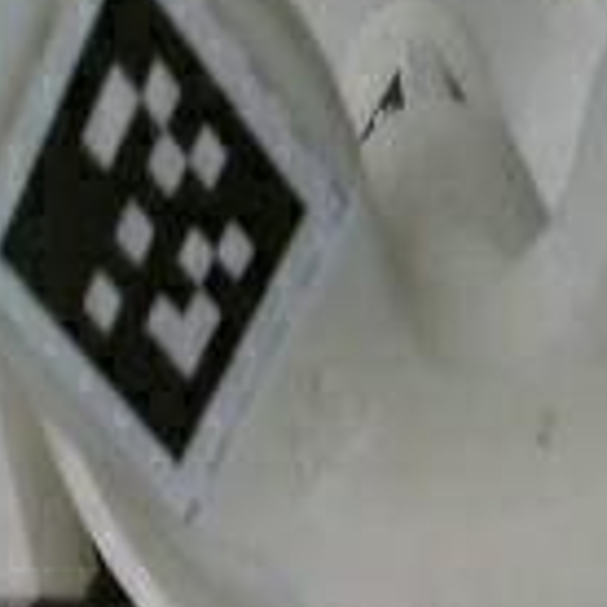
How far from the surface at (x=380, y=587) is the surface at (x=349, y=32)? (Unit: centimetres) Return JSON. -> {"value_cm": 11.0}
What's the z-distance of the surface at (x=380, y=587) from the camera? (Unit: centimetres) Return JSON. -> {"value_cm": 7.6}
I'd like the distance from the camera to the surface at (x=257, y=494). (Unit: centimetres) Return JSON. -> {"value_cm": 7.3}
